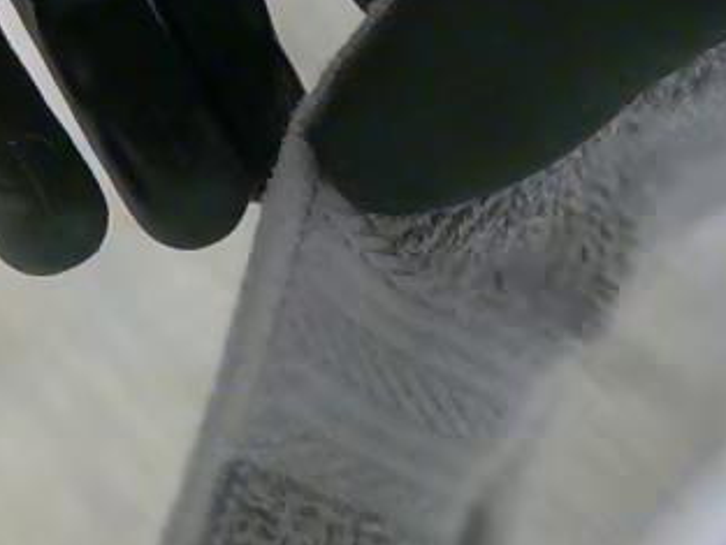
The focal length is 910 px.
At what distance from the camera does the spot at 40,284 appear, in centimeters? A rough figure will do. The camera is 56 centimeters from the spot at 40,284.
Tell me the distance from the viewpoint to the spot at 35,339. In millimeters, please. Approximately 553 millimeters.
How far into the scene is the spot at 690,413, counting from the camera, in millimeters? I'd estimate 627 millimeters.
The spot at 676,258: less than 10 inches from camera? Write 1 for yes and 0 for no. 0
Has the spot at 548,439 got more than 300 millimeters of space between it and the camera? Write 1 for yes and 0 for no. 1
